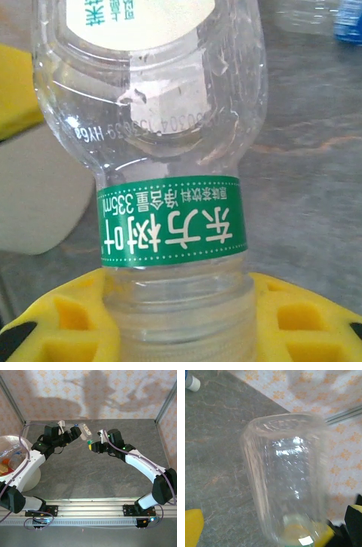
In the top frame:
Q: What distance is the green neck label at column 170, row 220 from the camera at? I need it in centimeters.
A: approximately 7 centimeters
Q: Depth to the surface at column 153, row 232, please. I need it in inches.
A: approximately 3 inches
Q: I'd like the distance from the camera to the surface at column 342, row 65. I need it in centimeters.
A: approximately 34 centimeters
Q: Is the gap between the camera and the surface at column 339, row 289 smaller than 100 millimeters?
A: nope
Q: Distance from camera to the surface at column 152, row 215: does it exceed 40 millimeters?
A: yep
